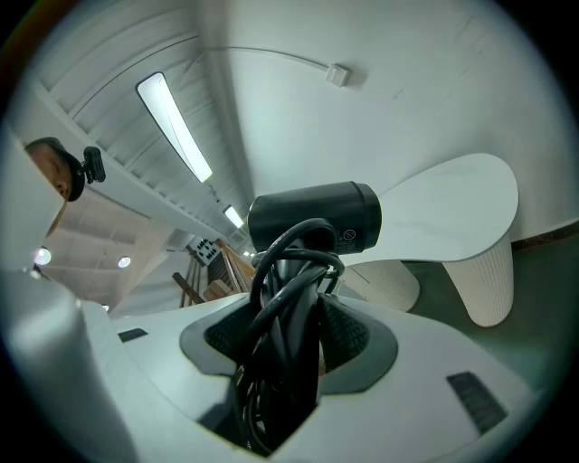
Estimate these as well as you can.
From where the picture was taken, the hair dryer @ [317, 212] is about 4.8 in away.
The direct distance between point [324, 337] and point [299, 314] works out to 1.2 in.
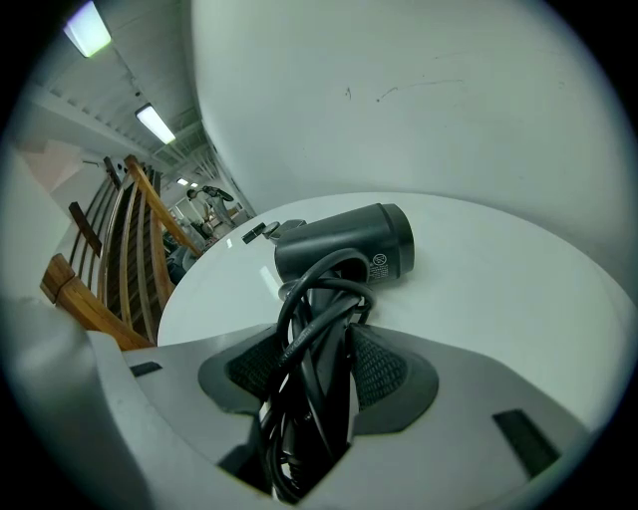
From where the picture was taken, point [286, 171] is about 24.3 in away.
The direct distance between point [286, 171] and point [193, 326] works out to 25.6 in.
